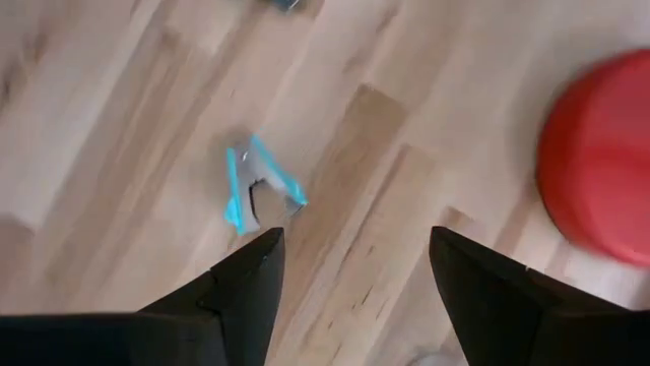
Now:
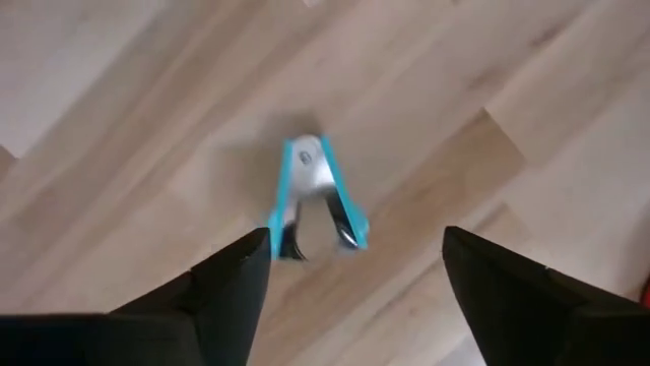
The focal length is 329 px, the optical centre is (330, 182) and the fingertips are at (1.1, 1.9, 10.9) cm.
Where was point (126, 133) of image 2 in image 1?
[112, 181]
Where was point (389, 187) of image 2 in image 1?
[314, 159]
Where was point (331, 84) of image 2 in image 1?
[248, 100]
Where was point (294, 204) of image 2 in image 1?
[243, 189]
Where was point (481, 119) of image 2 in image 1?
[362, 91]
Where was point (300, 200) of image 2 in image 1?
[247, 185]
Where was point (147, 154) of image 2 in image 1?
[131, 192]
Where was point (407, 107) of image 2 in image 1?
[306, 99]
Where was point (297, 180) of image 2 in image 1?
[241, 171]
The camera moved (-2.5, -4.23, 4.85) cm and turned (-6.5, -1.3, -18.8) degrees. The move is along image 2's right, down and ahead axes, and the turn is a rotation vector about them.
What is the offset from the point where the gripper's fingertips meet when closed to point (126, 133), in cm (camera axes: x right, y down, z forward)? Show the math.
Same point in image 1: (112, 181)
Lens distortion: small
With the camera's turn undone = (112, 181) rotated by (6.5, 1.3, 18.8) degrees = (137, 75)
Disparity in y = 75 - 133 = -58 px
Pixels from centre = 75 - 182 = -107 px
Depth = (focal length * move down - pixels from centre * move ahead) / disparity = (329 * (-4.23) - (-107) * 4.85) / (-58) = (-1391.67 - (-518.95)) / (-58) = -872.72 / (-58) = 15.0 cm
Right of the camera = (x - centre x) * depth / focal length = (126 - 330) * 15.0 / 329 = -9.3 cm
Down from the camera = (y - centre y) * depth / focal length = (133 - 182) * 15.0 / 329 = -2.2 cm
From the fingertips = (right, down, depth) - fingertips = (-9.3, -2.2, 15.0) - (1.1, 1.9, 10.9) = (-10.4, -4.1, 4.1) cm
Between the fingers? no
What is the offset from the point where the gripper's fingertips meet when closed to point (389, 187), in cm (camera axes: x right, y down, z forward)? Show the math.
Same point in image 1: (314, 159)
Lens distortion: small
With the camera's turn undone = (314, 159) rotated by (6.5, 1.3, 18.8) degrees = (336, 119)
Disparity in y = 119 - 187 = -68 px
Pixels from centre = 119 - 182 = -63 px
Depth = (focal length * move down - pixels from centre * move ahead) / disparity = (329 * (-4.23) - (-63) * 4.85) / (-68) = (-1391.67 - (-305.55)) / (-68) = -1086.12 / (-68) = 16.0 cm
Right of the camera = (x - centre x) * depth / focal length = (389 - 330) * 16.0 / 329 = 2.9 cm
Down from the camera = (y - centre y) * depth / focal length = (187 - 182) * 16.0 / 329 = 0.2 cm
From the fingertips = (right, down, depth) - fingertips = (2.9, 0.2, 16.0) - (1.1, 1.9, 10.9) = (1.8, -1.7, 5.1) cm
Between the fingers? no
